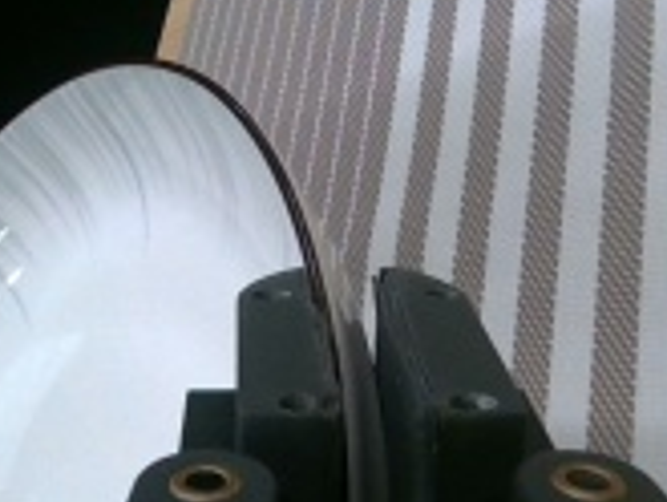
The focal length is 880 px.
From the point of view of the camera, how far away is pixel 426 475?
0.08 metres

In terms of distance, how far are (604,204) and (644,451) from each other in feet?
0.21

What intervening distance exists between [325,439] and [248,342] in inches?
0.67

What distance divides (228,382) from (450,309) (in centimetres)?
7.3

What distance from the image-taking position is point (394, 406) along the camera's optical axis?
8.9 centimetres

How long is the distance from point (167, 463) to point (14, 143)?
5.72 inches

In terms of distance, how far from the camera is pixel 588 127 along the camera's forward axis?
0.801ft

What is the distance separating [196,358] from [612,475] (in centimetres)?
11.1

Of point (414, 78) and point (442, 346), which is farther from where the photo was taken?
point (414, 78)

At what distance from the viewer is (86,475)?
0.18m

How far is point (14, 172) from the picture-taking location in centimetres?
20.0

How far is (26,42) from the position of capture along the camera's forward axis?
3.421 ft

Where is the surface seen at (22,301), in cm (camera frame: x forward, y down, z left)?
(20.6, 1.2, 7.5)

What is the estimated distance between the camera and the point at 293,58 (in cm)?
36.0

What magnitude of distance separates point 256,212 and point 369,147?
148 millimetres

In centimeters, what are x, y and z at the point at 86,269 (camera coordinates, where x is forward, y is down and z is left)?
(19.7, 0.4, 5.6)

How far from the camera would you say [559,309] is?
22.8cm

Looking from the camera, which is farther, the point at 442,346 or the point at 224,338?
the point at 224,338

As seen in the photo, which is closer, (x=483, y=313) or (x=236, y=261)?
(x=236, y=261)

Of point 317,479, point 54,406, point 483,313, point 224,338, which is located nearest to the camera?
point 317,479

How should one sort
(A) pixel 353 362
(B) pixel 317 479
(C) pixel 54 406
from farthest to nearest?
(C) pixel 54 406, (A) pixel 353 362, (B) pixel 317 479

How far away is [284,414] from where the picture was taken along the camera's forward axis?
0.249ft

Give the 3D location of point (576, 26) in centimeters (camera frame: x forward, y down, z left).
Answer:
(26.1, -6.4, -6.9)
